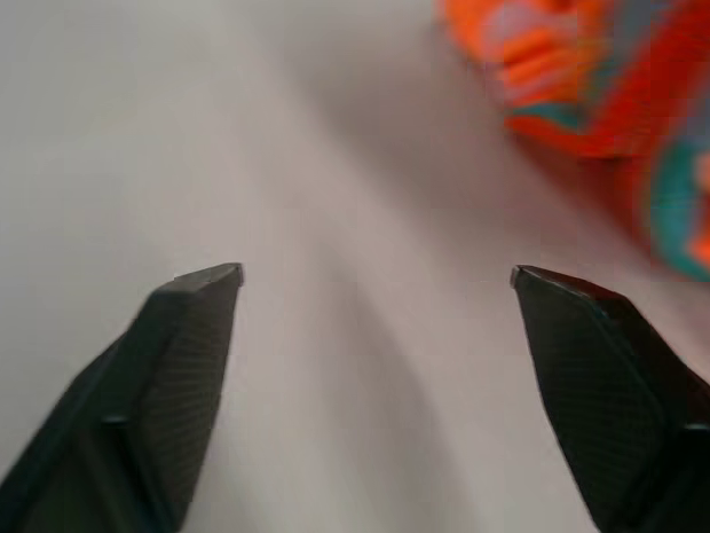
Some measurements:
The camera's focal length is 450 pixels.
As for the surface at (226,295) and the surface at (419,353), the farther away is the surface at (419,353).
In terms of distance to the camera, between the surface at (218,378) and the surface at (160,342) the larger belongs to the surface at (218,378).
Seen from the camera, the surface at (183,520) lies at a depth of 6.8 centimeters.
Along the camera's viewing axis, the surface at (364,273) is 16.1 centimeters out.
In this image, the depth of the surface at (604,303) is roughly 7.1 centimeters.
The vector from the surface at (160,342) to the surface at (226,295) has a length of 2.7 centimeters.
